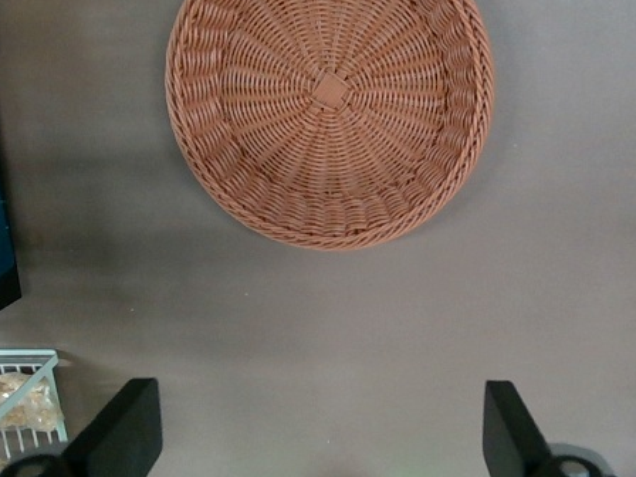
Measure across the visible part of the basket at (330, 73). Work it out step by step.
Actual size ≈ 29.1 cm
Edge pixels: (166, 81), (491, 81)
Size in pixels = 491 − 166 = 325 px
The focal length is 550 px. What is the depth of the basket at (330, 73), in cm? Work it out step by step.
Distance from the camera = focal length × actual size / size in pixels = 550 × 29.1 / 325 = 49.2 cm
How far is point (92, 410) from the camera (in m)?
0.67
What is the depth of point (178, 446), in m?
0.68
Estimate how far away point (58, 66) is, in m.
0.55
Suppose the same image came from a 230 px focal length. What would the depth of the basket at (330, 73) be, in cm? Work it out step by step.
Distance from the camera = focal length × actual size / size in pixels = 230 × 29.1 / 325 = 20.6 cm
